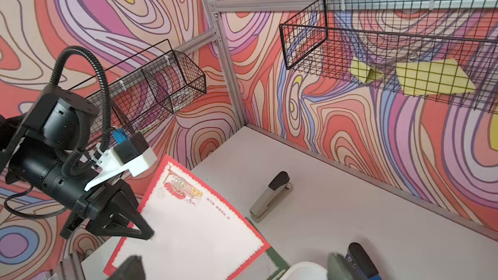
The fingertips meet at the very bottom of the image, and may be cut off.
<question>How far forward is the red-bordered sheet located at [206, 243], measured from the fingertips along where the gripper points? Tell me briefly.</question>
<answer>20.0 centimetres ahead.</answer>
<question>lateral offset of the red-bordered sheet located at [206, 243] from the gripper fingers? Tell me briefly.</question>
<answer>Roughly 5.0 centimetres to the left.</answer>
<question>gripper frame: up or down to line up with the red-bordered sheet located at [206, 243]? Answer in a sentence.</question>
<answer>You'd move down.</answer>
